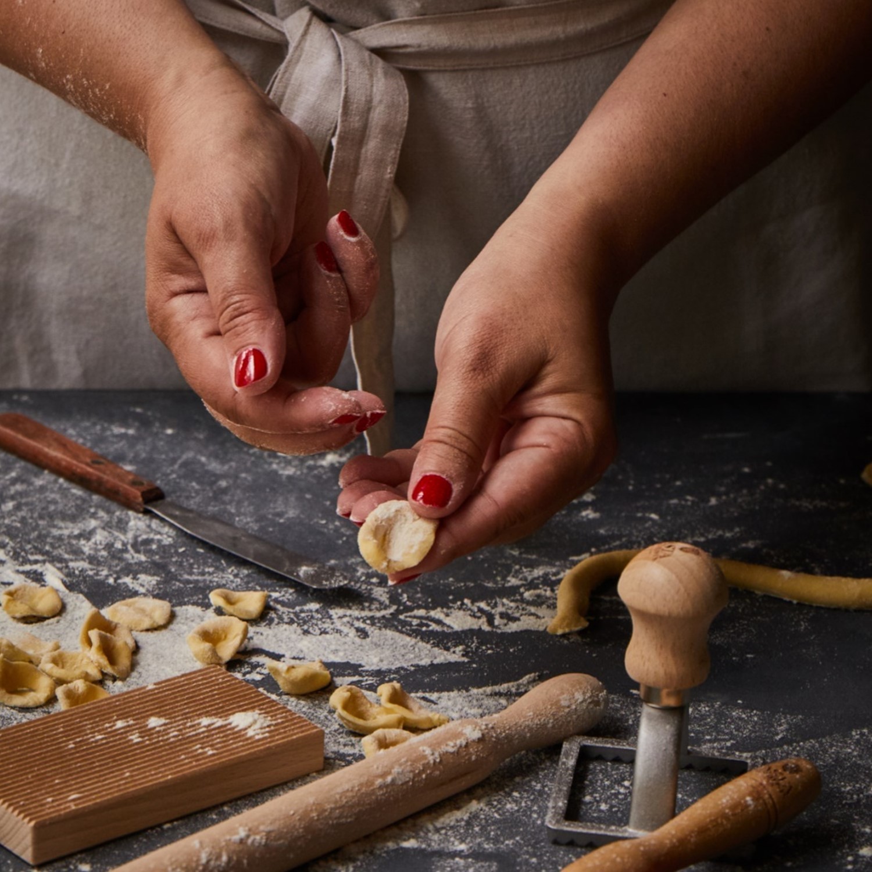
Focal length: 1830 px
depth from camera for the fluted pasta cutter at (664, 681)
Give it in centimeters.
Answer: Approx. 62.4 cm.
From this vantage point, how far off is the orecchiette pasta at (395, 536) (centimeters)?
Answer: Approx. 70.7 cm.
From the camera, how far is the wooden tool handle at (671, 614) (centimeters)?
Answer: Approx. 60.6 cm.
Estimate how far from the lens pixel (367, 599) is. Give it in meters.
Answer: Approx. 0.824 m.
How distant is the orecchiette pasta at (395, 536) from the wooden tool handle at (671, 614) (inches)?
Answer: Approx. 5.5 in.
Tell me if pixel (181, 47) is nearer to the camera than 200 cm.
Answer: Yes.
